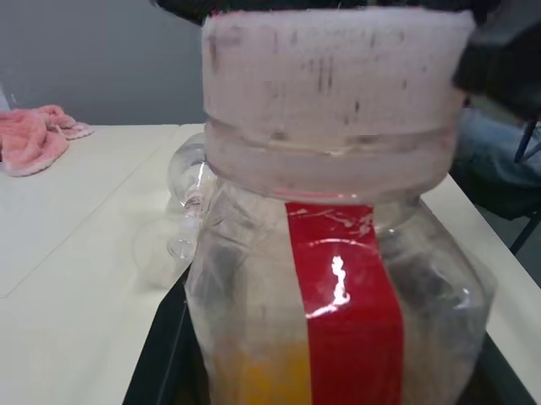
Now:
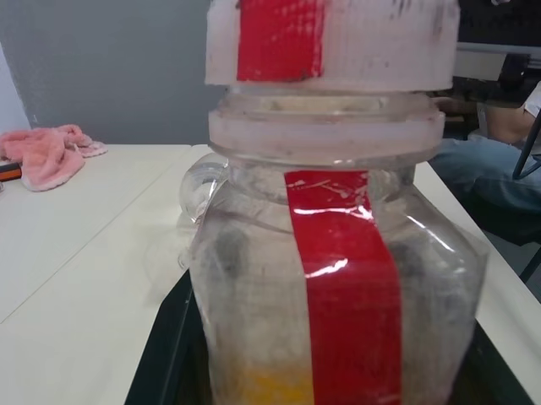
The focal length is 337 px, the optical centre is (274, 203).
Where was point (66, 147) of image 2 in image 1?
[48, 129]
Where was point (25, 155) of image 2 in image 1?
[5, 139]
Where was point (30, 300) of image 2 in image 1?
[13, 293]
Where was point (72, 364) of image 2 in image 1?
[59, 359]
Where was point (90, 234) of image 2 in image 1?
[76, 221]
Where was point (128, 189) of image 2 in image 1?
[115, 173]
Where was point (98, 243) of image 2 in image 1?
[84, 231]
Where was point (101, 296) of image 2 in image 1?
[89, 287]
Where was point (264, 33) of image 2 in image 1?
moved
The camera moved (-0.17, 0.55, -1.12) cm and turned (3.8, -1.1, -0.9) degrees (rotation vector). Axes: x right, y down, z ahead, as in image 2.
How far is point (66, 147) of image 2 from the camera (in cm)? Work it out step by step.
Same point in image 1: (48, 129)
Lens distortion: too large to triangulate
Estimated depth ≈ 60.6 cm
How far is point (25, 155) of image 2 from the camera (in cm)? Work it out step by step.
Same point in image 1: (5, 139)
Lens distortion: too large to triangulate
Estimated depth ≈ 52.7 cm
